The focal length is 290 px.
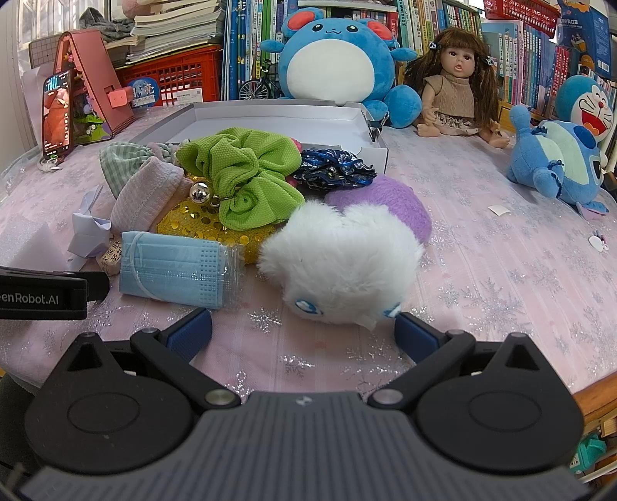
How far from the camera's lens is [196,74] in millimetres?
482

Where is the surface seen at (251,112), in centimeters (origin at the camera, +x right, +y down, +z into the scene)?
(-9.2, -22.7, 44.8)

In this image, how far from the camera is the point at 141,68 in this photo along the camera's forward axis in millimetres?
457

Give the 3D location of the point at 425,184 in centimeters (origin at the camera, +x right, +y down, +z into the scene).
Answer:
(12.9, -6.6, 28.6)

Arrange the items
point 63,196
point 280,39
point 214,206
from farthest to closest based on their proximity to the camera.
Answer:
point 280,39, point 63,196, point 214,206

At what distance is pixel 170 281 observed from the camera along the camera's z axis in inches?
6.08

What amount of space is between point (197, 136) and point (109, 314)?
31.7 centimetres

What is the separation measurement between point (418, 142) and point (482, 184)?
13.4 centimetres

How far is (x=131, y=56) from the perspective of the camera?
421 mm

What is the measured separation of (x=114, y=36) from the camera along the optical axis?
1.395 ft

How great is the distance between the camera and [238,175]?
16.0cm

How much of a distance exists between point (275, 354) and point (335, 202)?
0.111 m

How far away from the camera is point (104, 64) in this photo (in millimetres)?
381

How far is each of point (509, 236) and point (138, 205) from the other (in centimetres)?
31.4

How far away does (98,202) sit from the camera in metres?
0.245

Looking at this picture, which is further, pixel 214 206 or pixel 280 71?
pixel 280 71

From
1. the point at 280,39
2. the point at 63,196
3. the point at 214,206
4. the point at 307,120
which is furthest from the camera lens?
the point at 280,39

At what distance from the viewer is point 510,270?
18.9 cm

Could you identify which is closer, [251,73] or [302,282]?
[302,282]

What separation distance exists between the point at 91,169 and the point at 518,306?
1.642 ft

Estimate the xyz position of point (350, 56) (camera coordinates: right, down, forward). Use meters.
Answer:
(0.071, -0.299, 0.378)

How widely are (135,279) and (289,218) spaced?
10.5 cm

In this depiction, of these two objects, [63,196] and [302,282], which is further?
[63,196]
